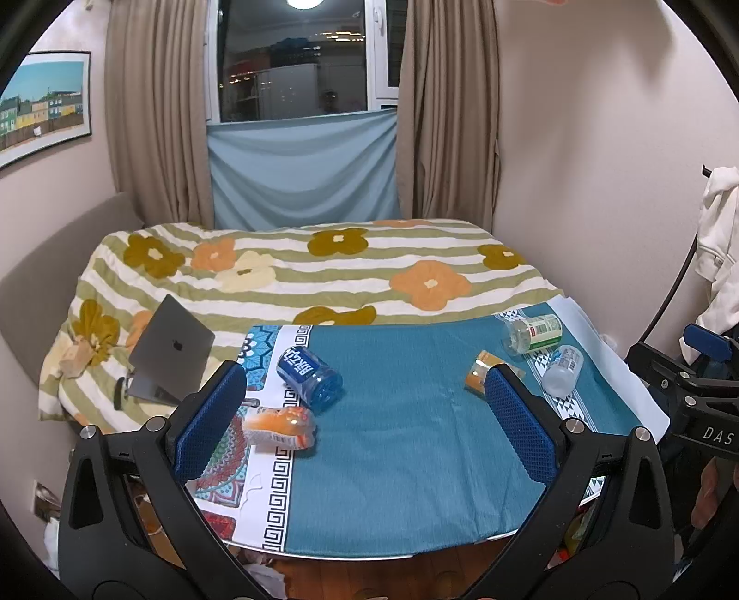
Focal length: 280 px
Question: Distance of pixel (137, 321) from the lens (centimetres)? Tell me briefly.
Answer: Looking through the camera, pixel (137, 321) is about 71.9 cm away.

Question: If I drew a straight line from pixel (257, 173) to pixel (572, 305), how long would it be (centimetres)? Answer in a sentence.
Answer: Measured in 3D, the distance from pixel (257, 173) to pixel (572, 305) is 152.4 cm.

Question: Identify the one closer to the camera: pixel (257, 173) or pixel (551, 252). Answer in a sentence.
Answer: When pixel (257, 173) and pixel (551, 252) are compared by distance to the camera, the closer is pixel (551, 252).

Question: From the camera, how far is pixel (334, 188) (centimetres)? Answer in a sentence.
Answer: From the viewpoint of this photo, pixel (334, 188) is 152.5 cm away.

